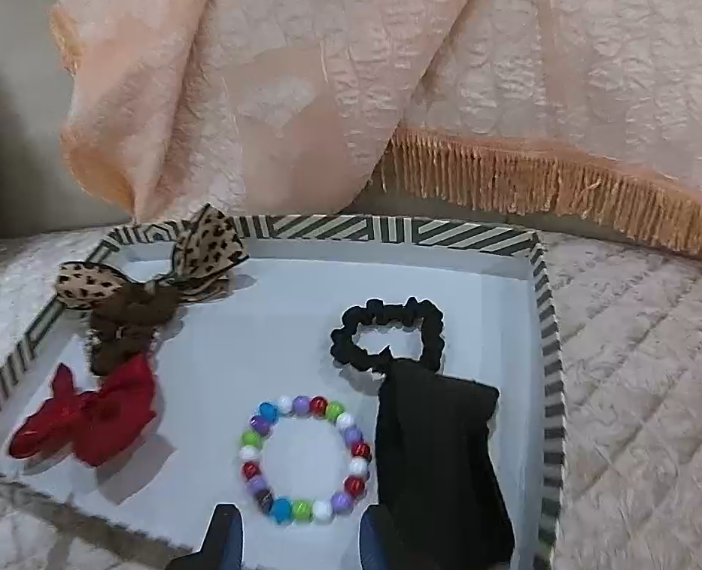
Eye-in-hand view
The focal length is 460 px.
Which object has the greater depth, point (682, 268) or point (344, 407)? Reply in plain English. Point (682, 268) is the farther one.
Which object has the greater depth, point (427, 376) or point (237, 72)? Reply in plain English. Point (237, 72) is the farther one.
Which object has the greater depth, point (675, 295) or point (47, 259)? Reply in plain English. Point (47, 259) is the farther one.
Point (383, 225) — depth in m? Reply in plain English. Roughly 0.309 metres.
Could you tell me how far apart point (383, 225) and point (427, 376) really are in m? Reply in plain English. About 0.133 metres.
